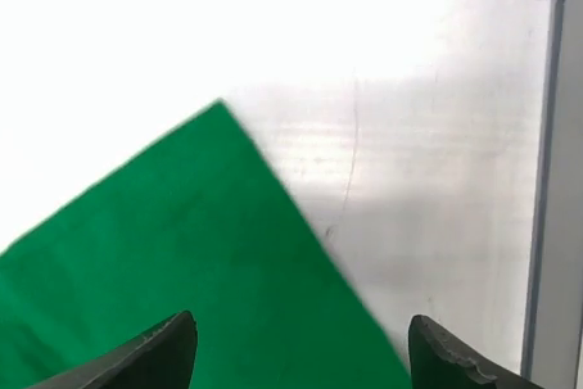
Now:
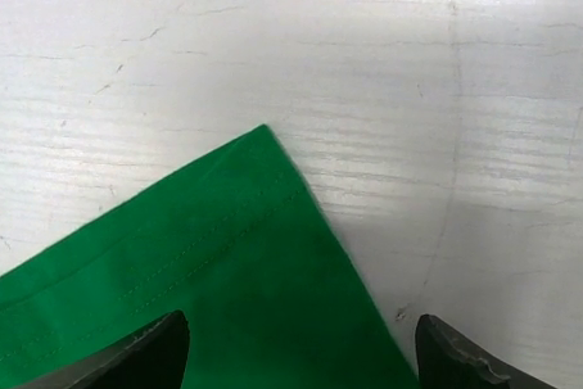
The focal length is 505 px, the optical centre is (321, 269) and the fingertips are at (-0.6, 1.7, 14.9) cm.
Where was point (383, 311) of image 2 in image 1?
[316, 231]
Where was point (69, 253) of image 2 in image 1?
[79, 209]
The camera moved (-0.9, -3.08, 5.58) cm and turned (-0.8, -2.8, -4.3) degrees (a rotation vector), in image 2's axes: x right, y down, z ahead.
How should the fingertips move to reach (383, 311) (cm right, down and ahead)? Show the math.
Match in image 1: (316, 231)
Lens distortion: small
Corrected for the turn = (316, 231) rotated by (0.8, 2.8, 4.3) degrees = (344, 225)
Parallax in y = 225 − 311 = -86 px
Pixels from centre = 225 − 269 = -44 px
Depth = (focal length × move down − pixels from centre × move ahead) ÷ parallax = (505 × (-3.08) − (-44) × 5.58) ÷ (-86) = (-1555.4 − (-245.52)) ÷ (-86) = -1309.88 ÷ (-86) = 15.2 cm
Right of the camera = (x − centre x) × depth ÷ focal length = (383 − 321) × 15.2 ÷ 505 = 1.9 cm
Down from the camera = (y − centre y) × depth ÷ focal length = (311 − 269) × 15.2 ÷ 505 = 1.3 cm
Offset = (right, down, depth) − fingertips = (1.9, 1.3, 15.2) − (-0.6, 1.7, 14.9) = (2.5, -0.4, 0.3) cm
Between the fingers? maybe
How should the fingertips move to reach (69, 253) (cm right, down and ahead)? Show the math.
Match in image 1: (79, 209)
Lens distortion: small
Corrected for the turn = (79, 209) rotated by (0.8, 2.8, 4.3) degrees = (113, 186)
Parallax in y = 186 − 253 = -67 px
Pixels from centre = 186 − 269 = -83 px
Depth = (focal length × move down − pixels from centre × move ahead) ÷ parallax = (505 × (-3.08) − (-83) × 5.58) ÷ (-67) = (-1555.4 − (-463.14)) ÷ (-67) = -1092.26 ÷ (-67) = 16.3 cm
Right of the camera = (x − centre x) × depth ÷ focal length = (69 − 321) × 16.3 ÷ 505 = -8.1 cm
Down from the camera = (y − centre y) × depth ÷ focal length = (253 − 269) × 16.3 ÷ 505 = -0.5 cm
Offset = (right, down, depth) − fingertips = (-8.1, -0.5, 16.3) − (-0.6, 1.7, 14.9) = (-7.5, -2.2, 1.4) cm
Between the fingers? no
